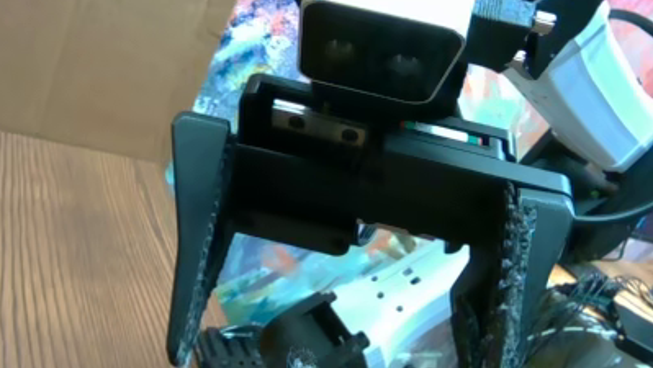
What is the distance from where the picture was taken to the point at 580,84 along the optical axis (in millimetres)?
348

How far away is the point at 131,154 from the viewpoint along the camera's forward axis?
0.865 m

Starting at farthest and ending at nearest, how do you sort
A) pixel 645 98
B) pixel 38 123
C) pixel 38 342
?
pixel 38 123 > pixel 38 342 > pixel 645 98

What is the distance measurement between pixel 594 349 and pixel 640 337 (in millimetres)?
105

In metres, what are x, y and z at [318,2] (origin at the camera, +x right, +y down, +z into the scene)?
(-0.002, -0.046, 0.138)

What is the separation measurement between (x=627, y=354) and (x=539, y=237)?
4.074 ft

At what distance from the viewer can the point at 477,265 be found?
0.664ft

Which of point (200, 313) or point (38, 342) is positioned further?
point (38, 342)

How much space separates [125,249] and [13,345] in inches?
8.30

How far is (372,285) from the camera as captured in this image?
1.407ft

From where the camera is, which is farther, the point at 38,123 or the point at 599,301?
the point at 599,301

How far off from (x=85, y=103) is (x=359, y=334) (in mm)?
601

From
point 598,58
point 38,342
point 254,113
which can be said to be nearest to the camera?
point 254,113

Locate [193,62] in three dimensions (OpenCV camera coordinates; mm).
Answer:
(-210, -190, 839)

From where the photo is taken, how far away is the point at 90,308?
53.3 centimetres

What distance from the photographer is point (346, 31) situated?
0.144m

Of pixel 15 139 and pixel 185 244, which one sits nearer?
pixel 185 244

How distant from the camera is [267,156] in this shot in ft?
0.665

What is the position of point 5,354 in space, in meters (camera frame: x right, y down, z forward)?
(-0.282, 0.149, 0.438)

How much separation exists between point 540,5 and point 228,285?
1001mm

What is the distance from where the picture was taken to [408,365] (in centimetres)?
172.4

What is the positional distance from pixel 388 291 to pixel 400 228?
0.720ft

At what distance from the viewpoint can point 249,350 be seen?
1.819 ft
